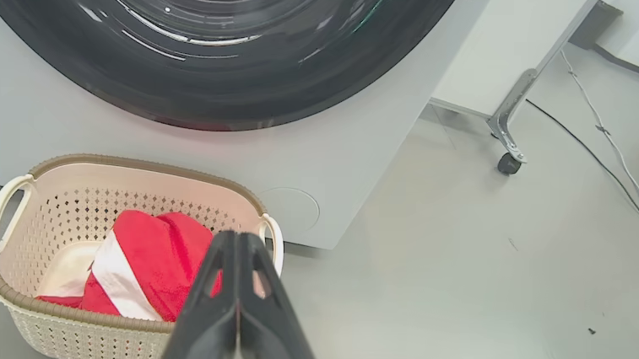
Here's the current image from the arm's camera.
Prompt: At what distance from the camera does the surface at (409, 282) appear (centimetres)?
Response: I'd estimate 69.9 cm.

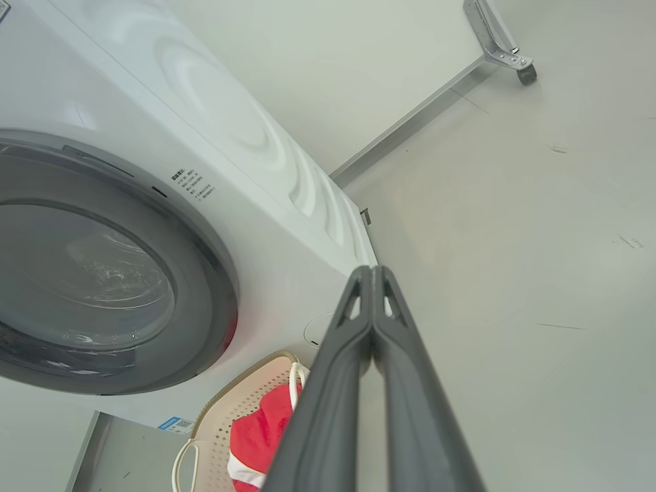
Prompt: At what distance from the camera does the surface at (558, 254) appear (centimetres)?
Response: I'd estimate 48.5 cm.

